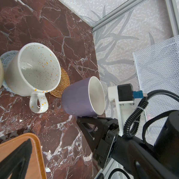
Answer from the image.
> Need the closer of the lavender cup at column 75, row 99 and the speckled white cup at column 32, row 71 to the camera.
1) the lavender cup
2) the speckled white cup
1)
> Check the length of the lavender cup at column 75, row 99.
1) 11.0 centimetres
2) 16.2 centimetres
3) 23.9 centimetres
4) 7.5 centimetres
1)
